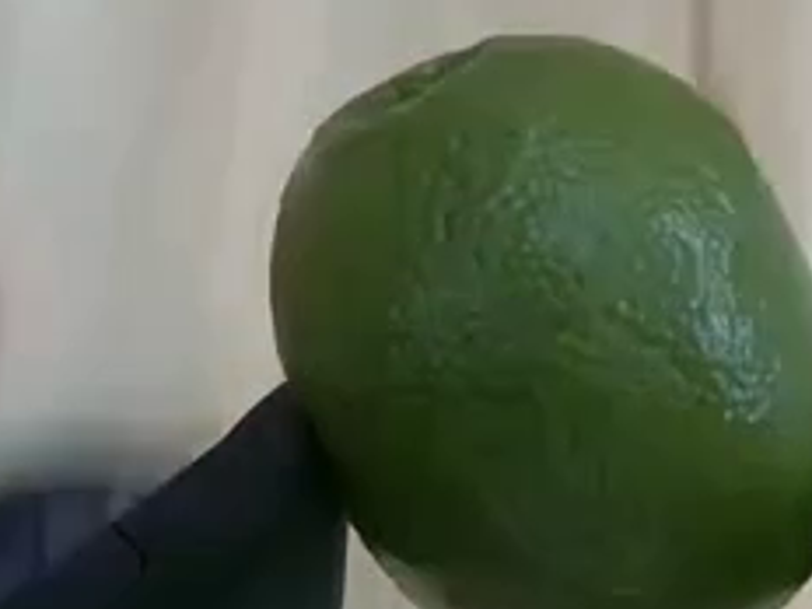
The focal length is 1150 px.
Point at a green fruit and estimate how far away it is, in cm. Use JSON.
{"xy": [558, 344], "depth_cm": 8.1}
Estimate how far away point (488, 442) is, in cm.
8.2
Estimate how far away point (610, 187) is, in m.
0.085
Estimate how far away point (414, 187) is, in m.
0.085
